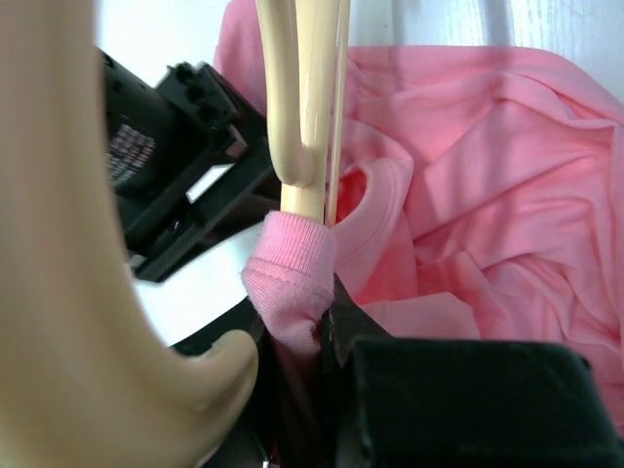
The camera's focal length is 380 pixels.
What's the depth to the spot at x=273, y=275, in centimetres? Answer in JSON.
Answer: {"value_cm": 9}
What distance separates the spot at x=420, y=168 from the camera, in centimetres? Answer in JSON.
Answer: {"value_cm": 24}
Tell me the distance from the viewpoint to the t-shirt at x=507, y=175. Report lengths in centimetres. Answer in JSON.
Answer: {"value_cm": 21}
